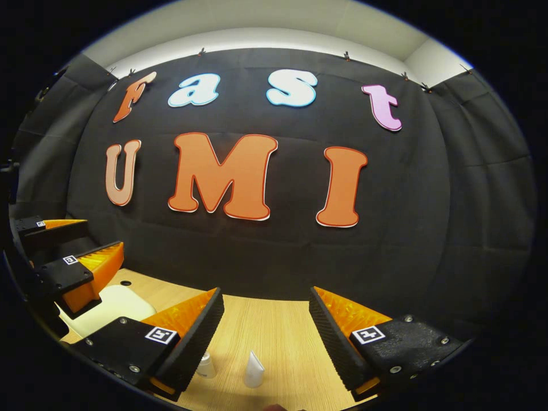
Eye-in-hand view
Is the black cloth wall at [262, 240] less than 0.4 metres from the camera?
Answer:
Nope.
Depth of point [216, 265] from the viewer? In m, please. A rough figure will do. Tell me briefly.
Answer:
In camera coordinates, point [216, 265] has a depth of 0.59 metres.
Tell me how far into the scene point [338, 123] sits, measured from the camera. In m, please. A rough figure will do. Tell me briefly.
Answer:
The camera is separated from point [338, 123] by 0.57 metres.
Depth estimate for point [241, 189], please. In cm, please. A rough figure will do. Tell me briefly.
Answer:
In this image, the depth of point [241, 189] is roughly 57 centimetres.
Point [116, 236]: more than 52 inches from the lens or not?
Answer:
Nope.
